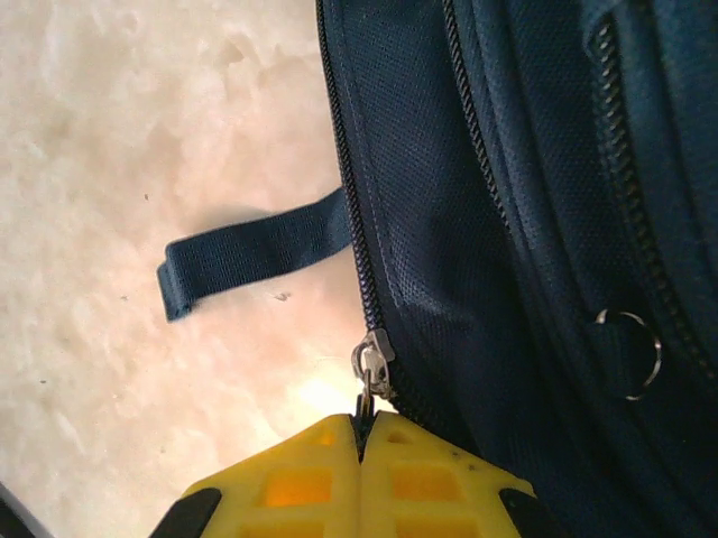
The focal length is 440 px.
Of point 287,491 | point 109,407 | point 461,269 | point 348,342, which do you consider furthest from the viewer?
point 109,407

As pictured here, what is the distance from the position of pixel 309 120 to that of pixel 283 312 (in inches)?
3.08

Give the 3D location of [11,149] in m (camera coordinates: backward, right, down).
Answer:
(-0.249, -0.198, -0.071)

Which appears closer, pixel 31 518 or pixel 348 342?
pixel 348 342

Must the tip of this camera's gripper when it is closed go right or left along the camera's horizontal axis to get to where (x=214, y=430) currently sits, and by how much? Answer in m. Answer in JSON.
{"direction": "left", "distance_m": 0.064}

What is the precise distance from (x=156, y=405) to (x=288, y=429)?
0.071 m

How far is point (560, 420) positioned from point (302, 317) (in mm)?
104

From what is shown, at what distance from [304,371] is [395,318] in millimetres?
86

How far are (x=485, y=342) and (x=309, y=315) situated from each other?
92 millimetres

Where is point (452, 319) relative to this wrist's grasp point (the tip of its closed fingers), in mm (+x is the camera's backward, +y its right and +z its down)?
(-4, 20, -25)

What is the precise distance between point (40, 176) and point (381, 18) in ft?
0.738

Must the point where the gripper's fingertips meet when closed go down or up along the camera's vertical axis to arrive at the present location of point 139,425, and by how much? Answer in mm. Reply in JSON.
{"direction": "down", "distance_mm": 37}

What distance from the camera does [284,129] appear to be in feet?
0.596

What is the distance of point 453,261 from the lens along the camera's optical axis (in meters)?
0.098

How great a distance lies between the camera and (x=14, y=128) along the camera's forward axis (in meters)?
0.248

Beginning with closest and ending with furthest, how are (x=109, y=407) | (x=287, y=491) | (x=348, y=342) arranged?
(x=287, y=491)
(x=348, y=342)
(x=109, y=407)

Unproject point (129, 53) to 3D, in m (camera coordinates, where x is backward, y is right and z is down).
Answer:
(-0.215, -0.113, -0.109)

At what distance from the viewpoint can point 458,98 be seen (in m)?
0.098

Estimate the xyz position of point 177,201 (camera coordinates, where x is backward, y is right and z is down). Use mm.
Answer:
(-202, -83, -33)

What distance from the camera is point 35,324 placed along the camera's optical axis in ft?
0.778

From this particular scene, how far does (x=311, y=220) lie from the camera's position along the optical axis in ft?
0.569

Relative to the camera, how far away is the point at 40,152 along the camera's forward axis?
239mm

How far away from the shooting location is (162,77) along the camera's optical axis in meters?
0.207

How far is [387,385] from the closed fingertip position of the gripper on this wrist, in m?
0.013

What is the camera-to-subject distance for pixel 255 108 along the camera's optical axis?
187 mm

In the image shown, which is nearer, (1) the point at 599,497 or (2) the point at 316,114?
(1) the point at 599,497

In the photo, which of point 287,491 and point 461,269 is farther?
point 461,269
